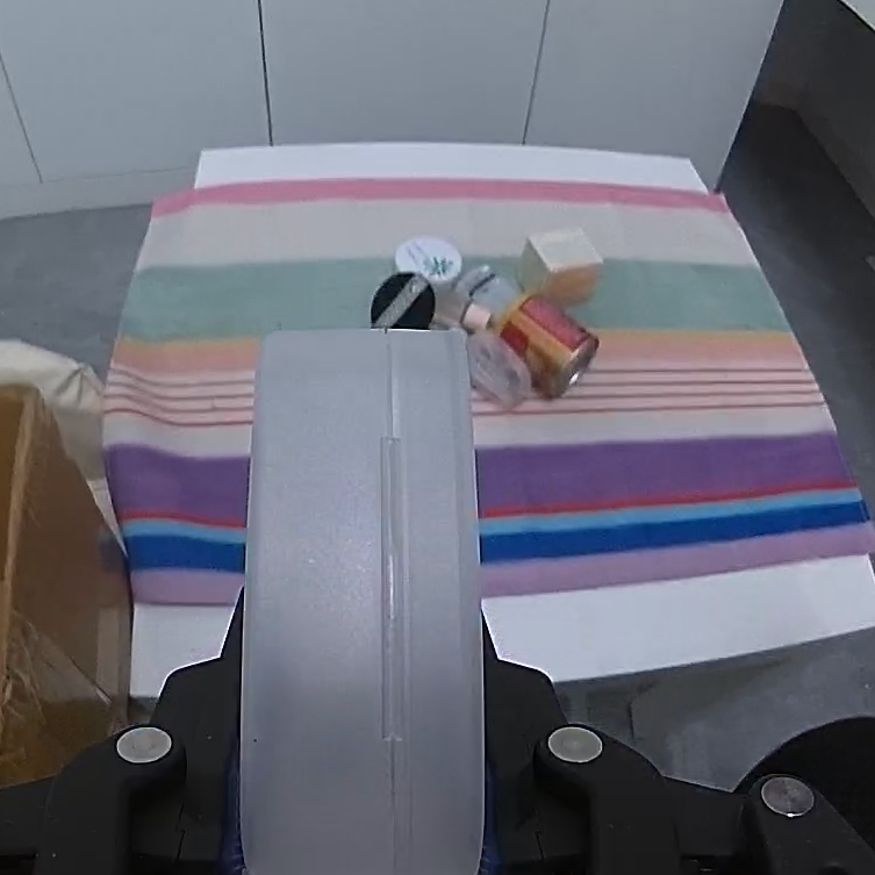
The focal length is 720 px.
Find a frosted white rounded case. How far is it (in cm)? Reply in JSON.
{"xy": [361, 574], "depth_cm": 8.7}
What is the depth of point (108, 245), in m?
1.28
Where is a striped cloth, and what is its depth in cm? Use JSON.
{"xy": [647, 458], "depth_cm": 49.9}
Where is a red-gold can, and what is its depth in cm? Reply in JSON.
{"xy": [547, 341], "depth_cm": 49.6}
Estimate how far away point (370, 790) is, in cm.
7.7
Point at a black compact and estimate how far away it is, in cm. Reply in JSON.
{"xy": [402, 303], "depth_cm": 54.3}
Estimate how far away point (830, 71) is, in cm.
147.2
